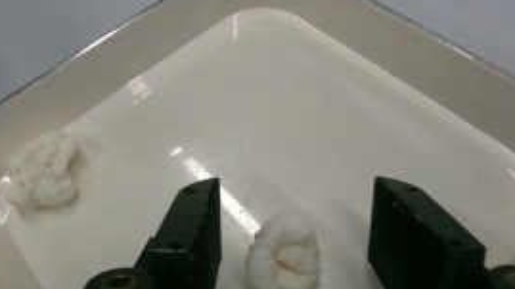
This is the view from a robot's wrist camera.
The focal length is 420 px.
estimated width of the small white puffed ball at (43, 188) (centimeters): 1.8
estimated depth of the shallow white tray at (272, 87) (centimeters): 14.9
